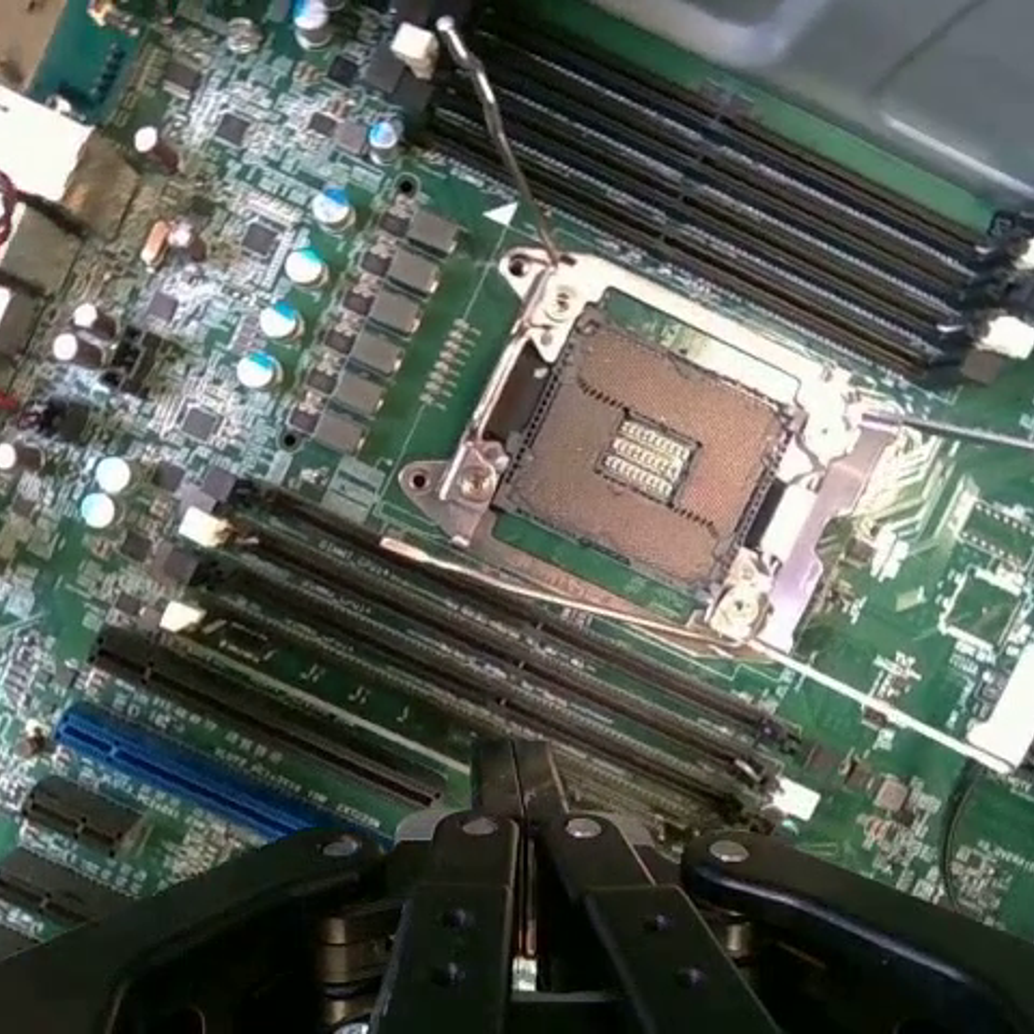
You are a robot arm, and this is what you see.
The distance from the camera to the empty processor socket at (643, 444) is 20 centimeters.
Side to side, the width of the empty processor socket at (643, 444) is about 6 centimeters.
